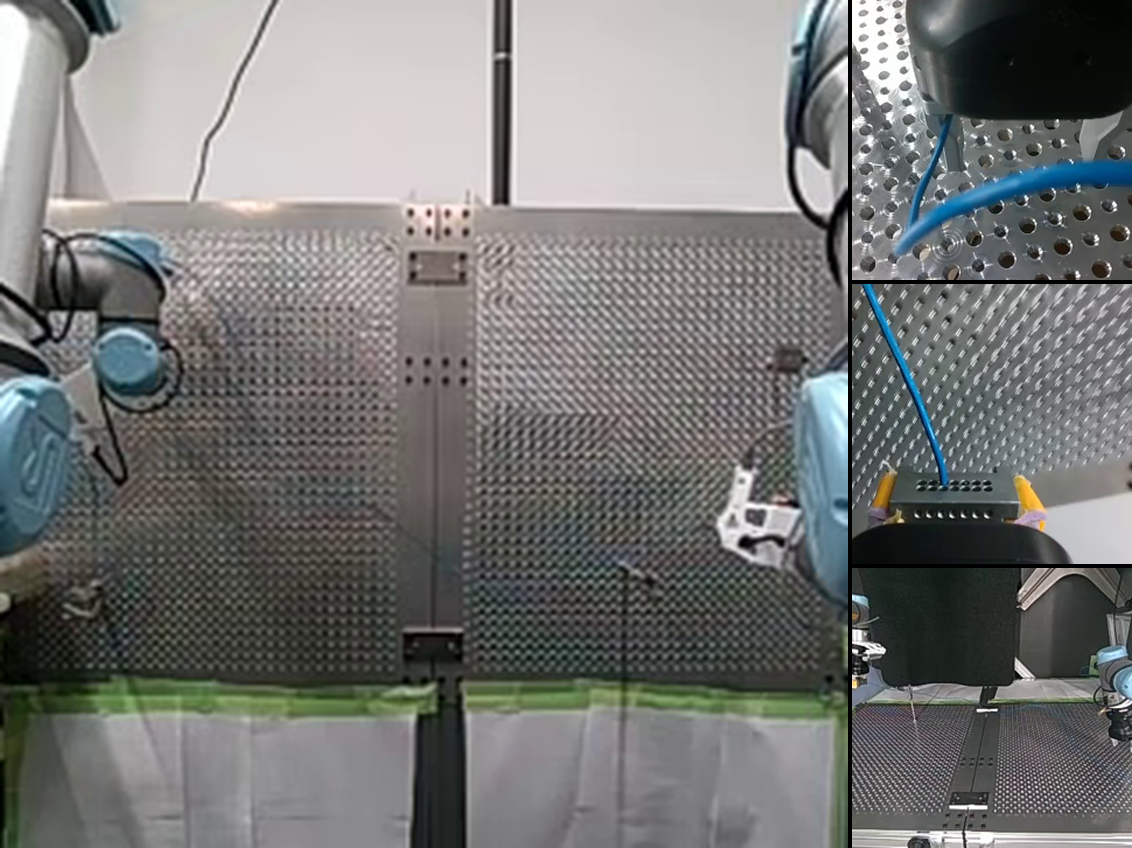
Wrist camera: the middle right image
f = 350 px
<question>Need to know the nearer one: pixel x=960, y=370 or pixel x=1001, y=465. Answer in a sentence.</question>
<answer>Pixel x=960, y=370 is closest.</answer>
<question>Need to know the nearer one: pixel x=1095, y=525 or pixel x=977, y=368. Answer in a sentence.</question>
<answer>Pixel x=977, y=368 is closest.</answer>
<question>what is distance of pixel x=874, y=404 to the camera
[mm] Tell me briefly.</question>
<answer>Roughly 339 millimetres from the viewpoint.</answer>
<question>Quick one: depth of pixel x=882, y=429 in mm? Tell me briefly.</question>
<answer>355 millimetres, roughly.</answer>
<question>From the camera, how far is pixel x=1108, y=410 in mm? Tell me briefly.</question>
<answer>Estimated at 379 millimetres.</answer>
<question>What is the Euclidean distance between pixel x=1108, y=410 and pixel x=977, y=368 in mm? Tell me briefly.</question>
<answer>Somewhere around 146 millimetres.</answer>
<question>I want to know how far pixel x=882, y=429 is from pixel x=1095, y=525. [mm] Tell me briefly.</question>
<answer>roughly 307 millimetres</answer>
